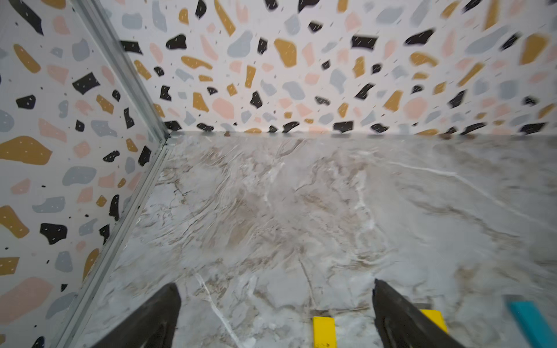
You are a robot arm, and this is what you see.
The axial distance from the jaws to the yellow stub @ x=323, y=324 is 10.0 cm.
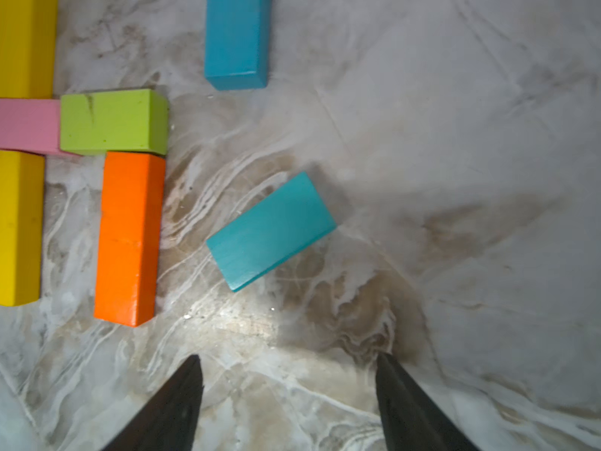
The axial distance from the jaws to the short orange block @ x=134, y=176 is 6.9 cm.
